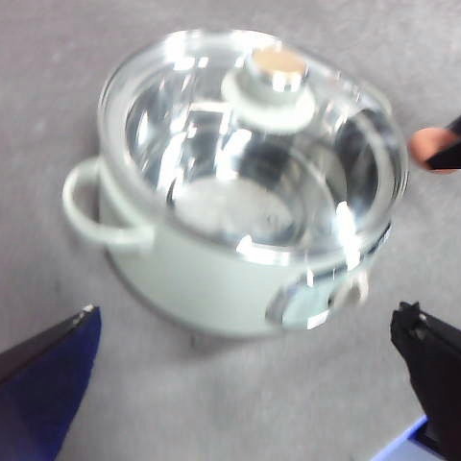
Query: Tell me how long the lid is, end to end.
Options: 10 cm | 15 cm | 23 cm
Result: 23 cm
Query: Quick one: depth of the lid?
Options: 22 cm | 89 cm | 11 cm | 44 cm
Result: 44 cm
